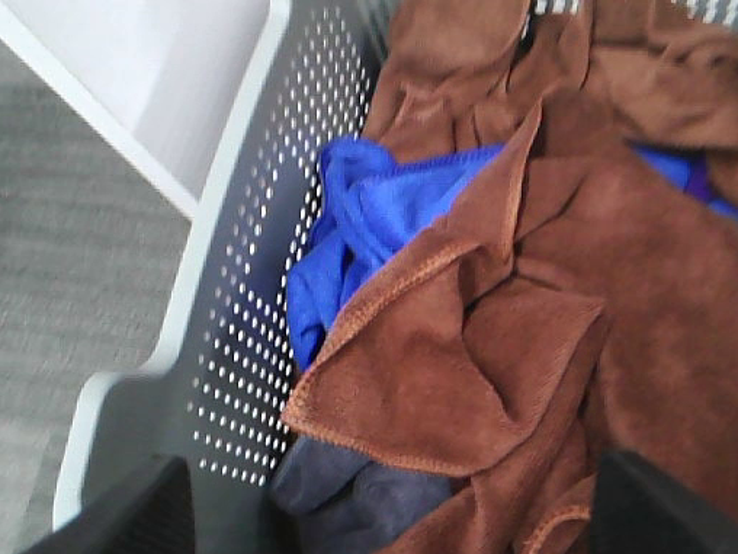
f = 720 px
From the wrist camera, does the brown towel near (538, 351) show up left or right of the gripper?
Right.

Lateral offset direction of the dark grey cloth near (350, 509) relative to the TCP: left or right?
Left.

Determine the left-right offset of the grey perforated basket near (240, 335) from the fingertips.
Left 6.8 cm.

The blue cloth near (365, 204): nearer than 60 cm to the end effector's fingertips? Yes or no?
Yes.

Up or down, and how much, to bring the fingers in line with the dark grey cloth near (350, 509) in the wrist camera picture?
Down 13.3 cm.

